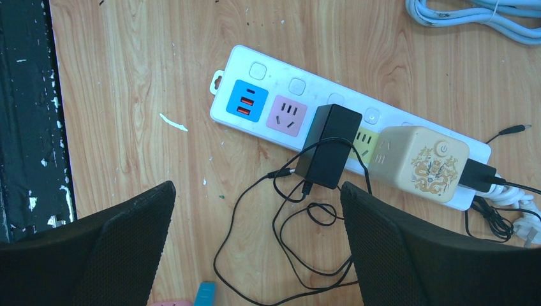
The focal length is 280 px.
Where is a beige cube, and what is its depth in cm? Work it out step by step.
Position in the image: (418, 164)
Endpoints: (406, 191), (430, 129)
Apparent size = sqrt((430 - 406)^2 + (191 - 129)^2) = 66 px
Actual size ≈ 5.5 cm
Distance = focal length * actual size / apparent size = 280 * 5.5 / 66 = 23.3 cm
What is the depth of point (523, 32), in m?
0.307
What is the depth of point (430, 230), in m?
0.082
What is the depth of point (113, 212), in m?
0.099
